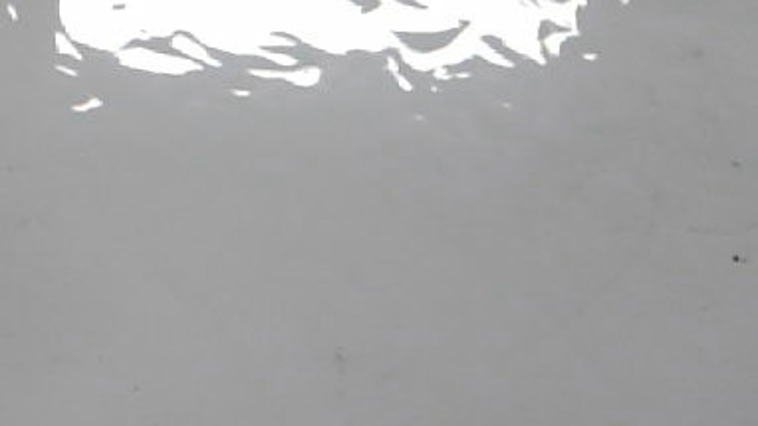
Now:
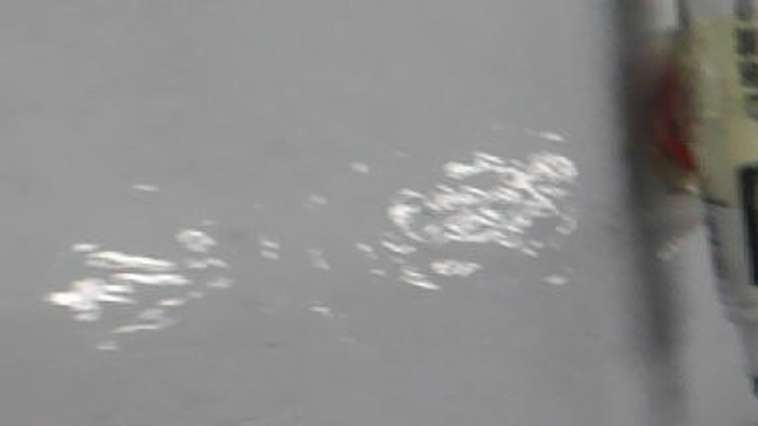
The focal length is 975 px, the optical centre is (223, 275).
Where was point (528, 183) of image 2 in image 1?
out of view
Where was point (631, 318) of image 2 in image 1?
out of view
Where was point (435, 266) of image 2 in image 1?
out of view
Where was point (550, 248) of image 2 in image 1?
out of view
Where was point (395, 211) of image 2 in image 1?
out of view
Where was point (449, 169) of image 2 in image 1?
out of view
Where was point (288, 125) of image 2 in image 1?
out of view
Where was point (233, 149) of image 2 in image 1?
out of view
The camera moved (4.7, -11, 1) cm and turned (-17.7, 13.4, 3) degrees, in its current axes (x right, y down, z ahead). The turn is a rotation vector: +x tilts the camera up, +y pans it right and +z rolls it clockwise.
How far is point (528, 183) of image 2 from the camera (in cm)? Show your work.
In image 1: out of view, so can't triangulate
Depth by eye ~ 22.7 cm
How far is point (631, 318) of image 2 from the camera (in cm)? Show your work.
In image 1: out of view, so can't triangulate
Depth by eye ~ 24.4 cm
